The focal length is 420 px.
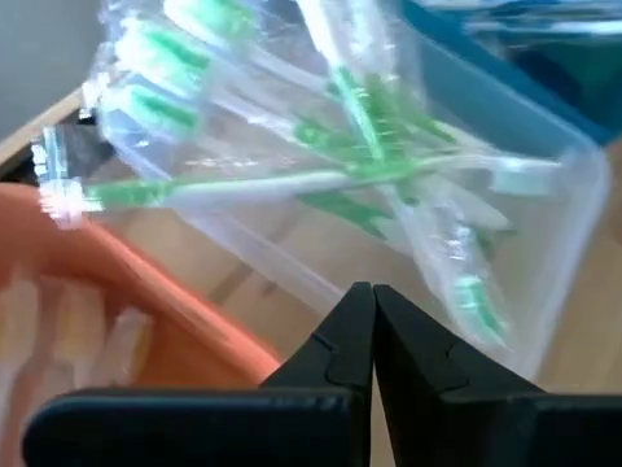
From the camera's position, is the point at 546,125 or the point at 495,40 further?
the point at 495,40

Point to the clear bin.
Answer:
(538, 195)

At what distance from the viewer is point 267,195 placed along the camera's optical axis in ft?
0.483

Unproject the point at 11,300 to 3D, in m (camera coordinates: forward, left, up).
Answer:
(0.150, 0.104, -0.023)

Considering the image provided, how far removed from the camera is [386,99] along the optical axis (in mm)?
168

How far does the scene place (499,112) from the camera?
0.191 metres

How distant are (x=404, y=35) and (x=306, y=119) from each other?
6.8 centimetres

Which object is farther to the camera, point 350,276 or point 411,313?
point 350,276

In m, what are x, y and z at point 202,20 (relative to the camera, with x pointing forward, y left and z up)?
(0.146, 0.037, 0.073)

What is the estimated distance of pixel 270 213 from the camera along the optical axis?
0.215 meters

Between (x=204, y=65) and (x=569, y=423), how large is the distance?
0.147 metres

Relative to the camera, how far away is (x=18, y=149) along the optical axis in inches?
7.97

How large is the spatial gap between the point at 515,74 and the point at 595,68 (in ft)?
0.264

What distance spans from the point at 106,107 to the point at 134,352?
0.319ft

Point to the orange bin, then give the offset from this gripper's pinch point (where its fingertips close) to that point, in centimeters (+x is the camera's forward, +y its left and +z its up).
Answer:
(73, 286), offset (5.5, 10.6, 0.0)

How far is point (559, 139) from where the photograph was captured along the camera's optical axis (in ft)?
0.599

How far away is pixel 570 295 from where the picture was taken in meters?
0.223

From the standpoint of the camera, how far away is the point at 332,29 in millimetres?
162

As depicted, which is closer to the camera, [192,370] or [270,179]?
[270,179]
